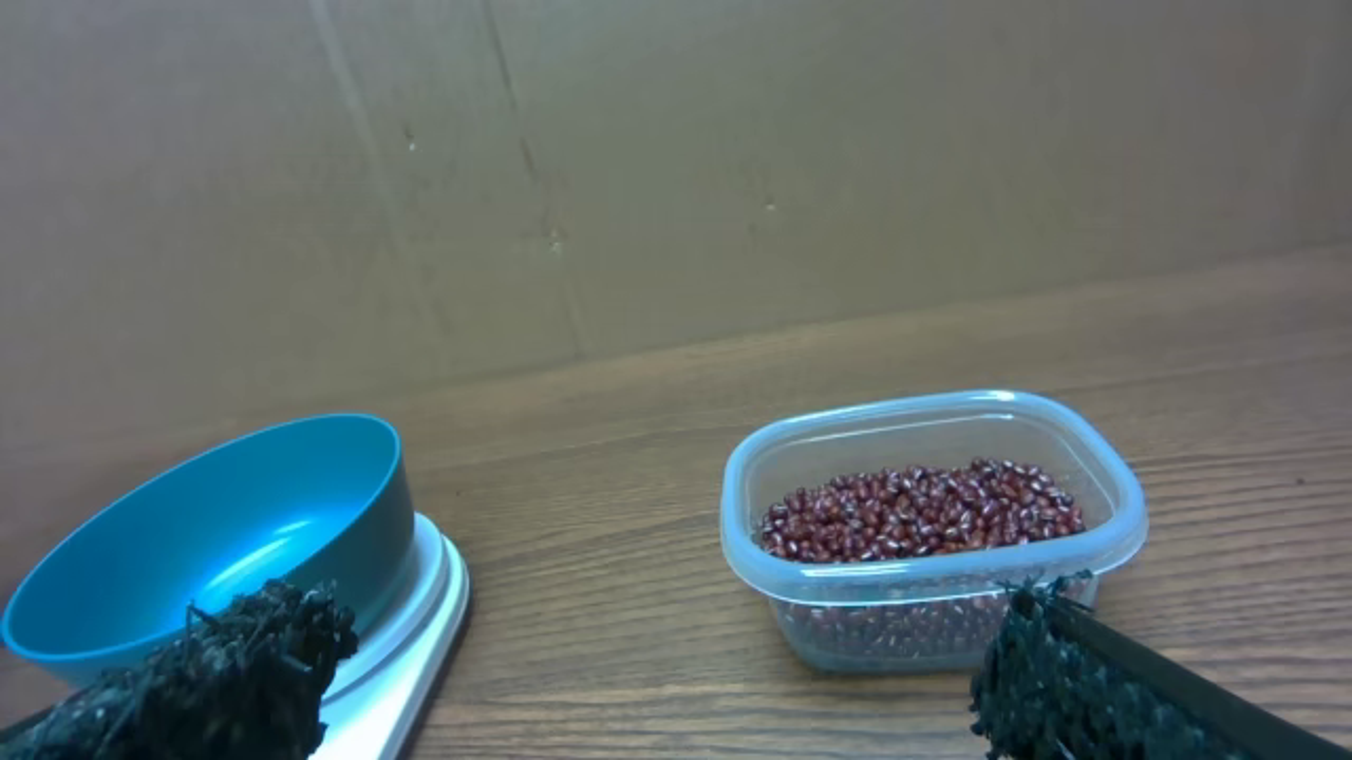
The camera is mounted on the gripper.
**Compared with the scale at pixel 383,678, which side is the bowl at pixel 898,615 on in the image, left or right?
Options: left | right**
right

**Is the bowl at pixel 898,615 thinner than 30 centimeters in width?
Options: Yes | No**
Yes

